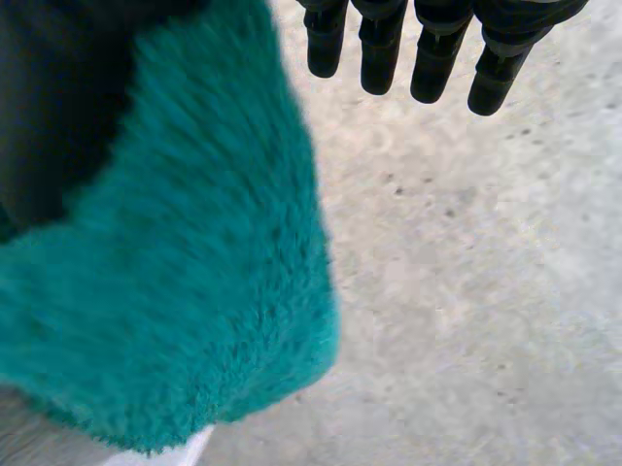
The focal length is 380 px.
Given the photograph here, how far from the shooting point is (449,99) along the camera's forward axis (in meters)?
0.50

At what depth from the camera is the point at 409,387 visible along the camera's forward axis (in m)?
0.54

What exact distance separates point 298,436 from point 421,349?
21.9 cm

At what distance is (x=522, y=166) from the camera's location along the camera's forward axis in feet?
1.64

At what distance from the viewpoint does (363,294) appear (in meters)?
0.53

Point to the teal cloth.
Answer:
(166, 292)

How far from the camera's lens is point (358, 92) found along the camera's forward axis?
0.51 m

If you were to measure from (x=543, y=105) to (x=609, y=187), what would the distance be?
13.9 centimetres

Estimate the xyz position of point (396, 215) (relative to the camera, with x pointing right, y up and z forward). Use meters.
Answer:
(0.119, 0.020, 0.519)

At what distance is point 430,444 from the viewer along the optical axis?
0.54m

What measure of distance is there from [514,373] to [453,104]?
37.7cm

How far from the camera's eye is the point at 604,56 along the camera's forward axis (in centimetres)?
48.1

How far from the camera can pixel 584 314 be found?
0.51 meters

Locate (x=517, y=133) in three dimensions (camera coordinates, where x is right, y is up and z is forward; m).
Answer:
(0.275, 0.126, 0.498)

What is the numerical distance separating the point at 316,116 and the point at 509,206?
285 millimetres
